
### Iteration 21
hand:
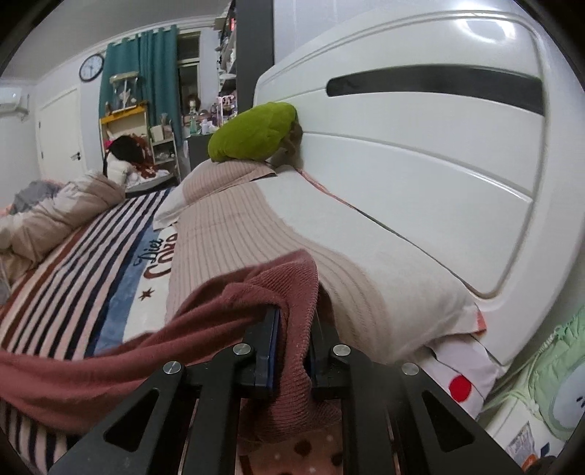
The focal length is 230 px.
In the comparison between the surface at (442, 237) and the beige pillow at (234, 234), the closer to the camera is the surface at (442, 237).
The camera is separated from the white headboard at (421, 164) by 12.0 in.

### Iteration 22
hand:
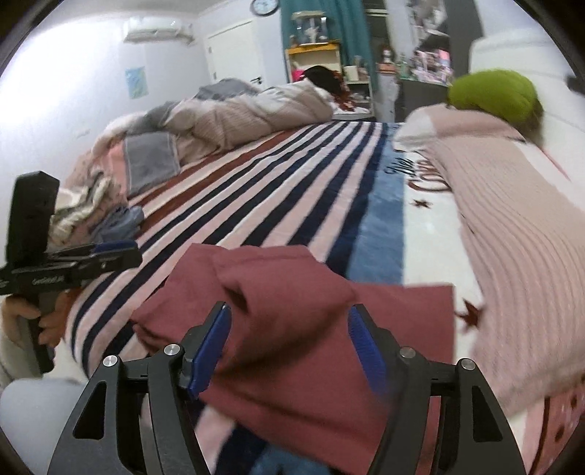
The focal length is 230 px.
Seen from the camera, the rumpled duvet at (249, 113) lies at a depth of 31.9 in.
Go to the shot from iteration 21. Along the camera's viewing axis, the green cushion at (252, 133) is 24.2 in out.
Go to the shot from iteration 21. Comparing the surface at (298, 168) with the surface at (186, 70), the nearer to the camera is the surface at (298, 168).
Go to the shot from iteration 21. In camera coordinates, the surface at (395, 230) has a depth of 15.1 in.
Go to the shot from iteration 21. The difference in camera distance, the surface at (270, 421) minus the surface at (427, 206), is -9.5 in.
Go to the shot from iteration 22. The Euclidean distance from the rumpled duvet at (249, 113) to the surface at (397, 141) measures 23.5 in.
